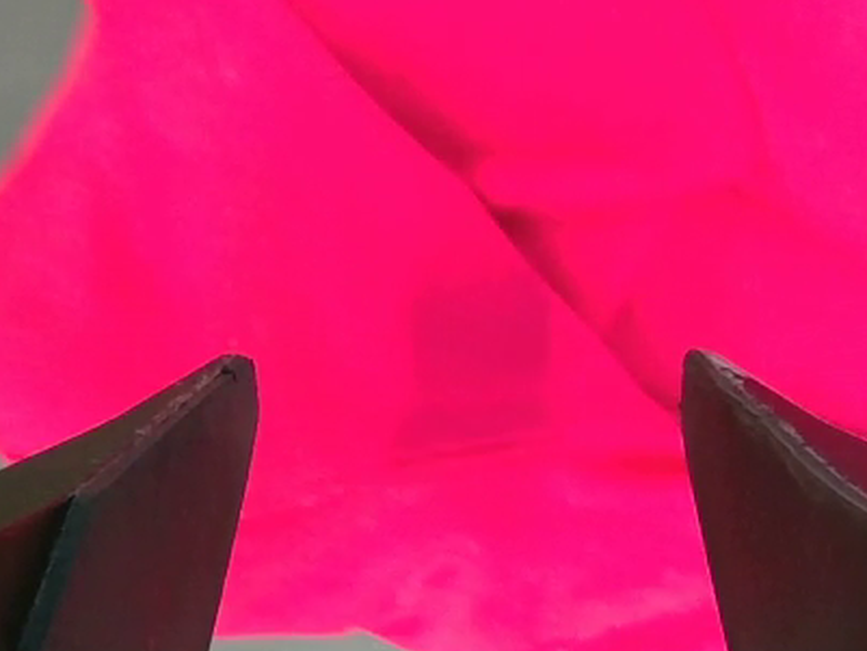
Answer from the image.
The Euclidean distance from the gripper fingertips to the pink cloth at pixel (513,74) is 10 cm.
